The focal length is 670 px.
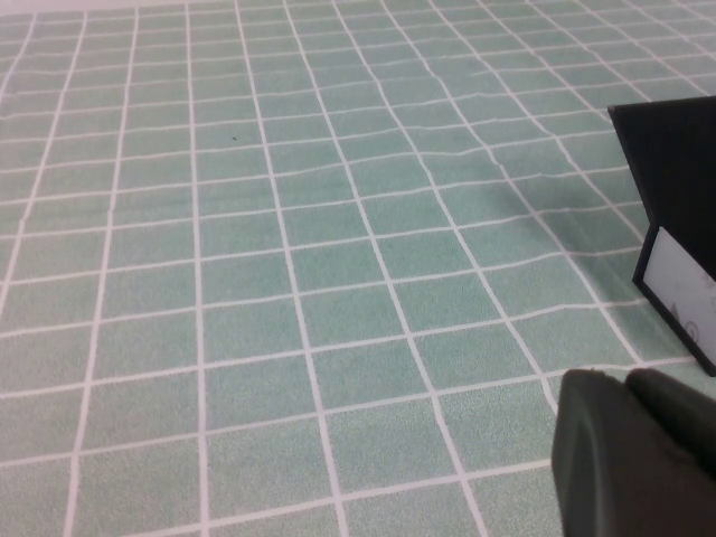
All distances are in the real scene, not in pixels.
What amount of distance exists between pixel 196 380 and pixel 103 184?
0.20 meters

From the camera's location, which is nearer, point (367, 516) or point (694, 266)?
point (367, 516)

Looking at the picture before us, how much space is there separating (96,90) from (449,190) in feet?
1.04

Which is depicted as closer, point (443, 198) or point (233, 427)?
point (233, 427)

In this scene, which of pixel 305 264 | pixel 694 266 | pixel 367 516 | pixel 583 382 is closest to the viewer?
pixel 583 382

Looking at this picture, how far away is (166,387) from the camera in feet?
1.01

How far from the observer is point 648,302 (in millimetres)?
338

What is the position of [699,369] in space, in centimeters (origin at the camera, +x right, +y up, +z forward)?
(15.4, -4.1, 30.3)

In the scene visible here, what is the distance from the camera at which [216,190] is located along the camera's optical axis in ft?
1.42

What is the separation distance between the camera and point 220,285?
361 millimetres

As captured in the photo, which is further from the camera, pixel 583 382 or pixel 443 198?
pixel 443 198

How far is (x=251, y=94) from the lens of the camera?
541 mm

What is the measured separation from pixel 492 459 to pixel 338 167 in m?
0.24

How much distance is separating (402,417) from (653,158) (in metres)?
0.18

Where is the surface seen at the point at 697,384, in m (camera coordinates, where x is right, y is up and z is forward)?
(0.149, -0.046, 0.296)

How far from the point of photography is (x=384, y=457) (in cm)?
27.4

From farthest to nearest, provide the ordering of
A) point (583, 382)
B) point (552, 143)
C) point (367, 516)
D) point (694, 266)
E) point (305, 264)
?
point (552, 143), point (305, 264), point (694, 266), point (367, 516), point (583, 382)

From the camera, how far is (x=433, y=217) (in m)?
0.40

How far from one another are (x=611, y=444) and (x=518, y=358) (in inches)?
9.18

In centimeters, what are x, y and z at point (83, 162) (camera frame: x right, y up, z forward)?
(-18.6, 7.9, 46.7)

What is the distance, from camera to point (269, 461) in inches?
10.82

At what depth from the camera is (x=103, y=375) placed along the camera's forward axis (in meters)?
0.32

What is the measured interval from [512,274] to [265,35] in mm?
394
